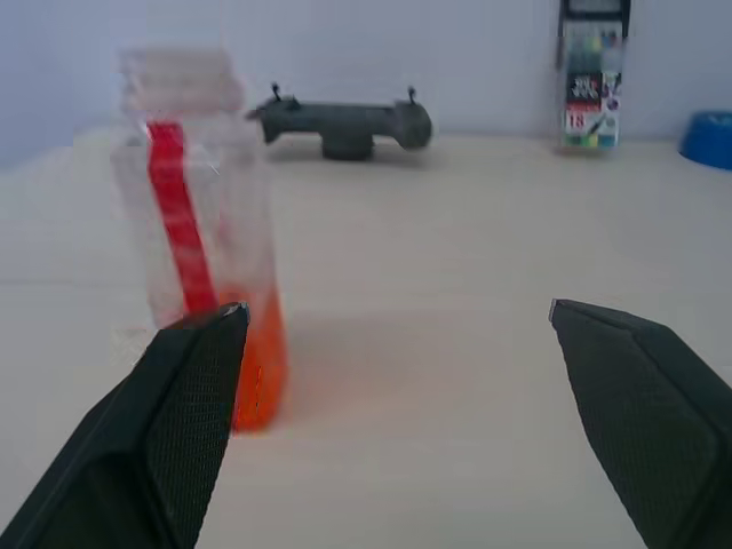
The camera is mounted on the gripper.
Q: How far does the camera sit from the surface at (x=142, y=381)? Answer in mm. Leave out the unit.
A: 67
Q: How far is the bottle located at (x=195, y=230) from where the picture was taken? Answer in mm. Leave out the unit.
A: 153
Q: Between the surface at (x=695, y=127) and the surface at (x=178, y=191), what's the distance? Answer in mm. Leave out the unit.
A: 646
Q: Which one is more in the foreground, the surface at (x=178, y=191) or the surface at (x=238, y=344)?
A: surface at (x=238, y=344)
